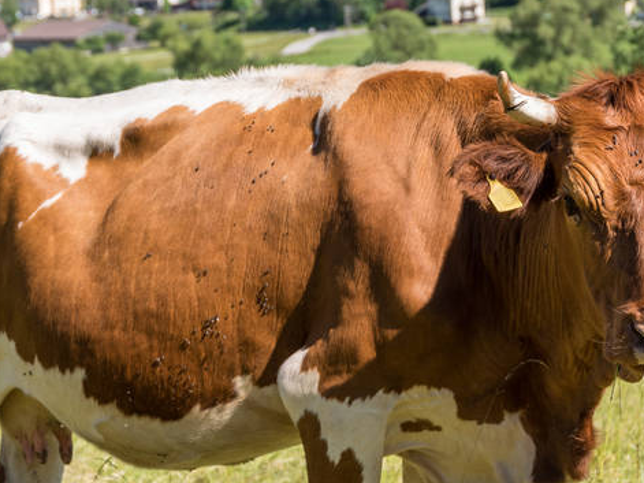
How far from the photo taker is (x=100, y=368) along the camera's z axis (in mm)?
4855

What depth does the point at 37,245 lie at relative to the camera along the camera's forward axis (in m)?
5.09

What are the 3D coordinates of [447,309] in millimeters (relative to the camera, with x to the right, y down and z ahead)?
(463, 252, 4314)

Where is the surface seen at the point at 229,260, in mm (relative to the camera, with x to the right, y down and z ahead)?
(-366, 77, 4653)

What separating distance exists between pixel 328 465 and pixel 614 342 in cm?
125

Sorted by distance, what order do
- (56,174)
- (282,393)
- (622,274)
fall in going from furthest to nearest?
(56,174) > (282,393) > (622,274)

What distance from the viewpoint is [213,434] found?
4.76 meters

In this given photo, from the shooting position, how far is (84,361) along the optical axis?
4.90 meters

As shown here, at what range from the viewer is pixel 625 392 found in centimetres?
834

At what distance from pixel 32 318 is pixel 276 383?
3.92 feet

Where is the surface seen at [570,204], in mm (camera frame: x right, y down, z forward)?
(865, -128, 4074)

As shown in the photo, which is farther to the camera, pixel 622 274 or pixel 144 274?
pixel 144 274

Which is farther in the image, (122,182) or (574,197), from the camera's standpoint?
(122,182)

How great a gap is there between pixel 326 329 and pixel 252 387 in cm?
44

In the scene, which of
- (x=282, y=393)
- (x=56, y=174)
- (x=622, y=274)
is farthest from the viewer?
(x=56, y=174)

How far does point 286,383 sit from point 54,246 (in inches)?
50.8

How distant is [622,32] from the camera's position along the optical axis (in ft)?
106

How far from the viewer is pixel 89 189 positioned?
17.0 feet

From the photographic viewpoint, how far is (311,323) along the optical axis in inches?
178

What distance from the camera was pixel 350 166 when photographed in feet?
14.8

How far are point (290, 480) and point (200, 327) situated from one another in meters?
3.16

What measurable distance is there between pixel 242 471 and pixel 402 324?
388cm

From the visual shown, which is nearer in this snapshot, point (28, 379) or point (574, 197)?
point (574, 197)
